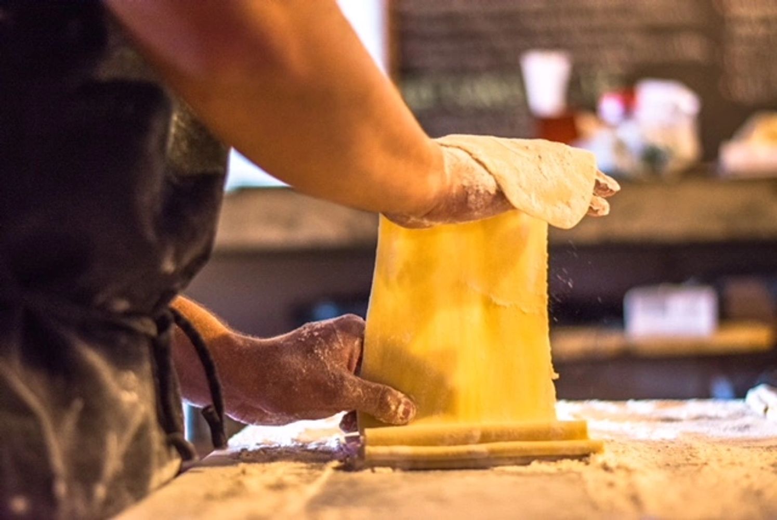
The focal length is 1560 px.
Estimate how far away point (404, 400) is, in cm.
127.4
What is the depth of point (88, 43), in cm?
108.4
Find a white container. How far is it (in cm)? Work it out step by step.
Pixel: (670, 312)
Opposite edges: (623, 312), (717, 310)
Size in the image = √((717 - 623)² + (312 - 310)²) = 94 px
Actual size ≈ 16.0 cm
Distance from the camera = focal length · actual size / size in the image = 1560 · 16.0 / 94 = 265.5 cm
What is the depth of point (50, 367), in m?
1.083
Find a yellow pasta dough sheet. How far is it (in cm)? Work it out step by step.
Pixel: (466, 346)
Opposite edges: (452, 224), (480, 465)
Size in the image = √((480 - 452)² + (465 - 224)²) = 243 px
Actual size ≈ 19.9 cm
Distance from the camera = focal length · actual size / size in the image = 1560 · 19.9 / 243 = 127.8 cm
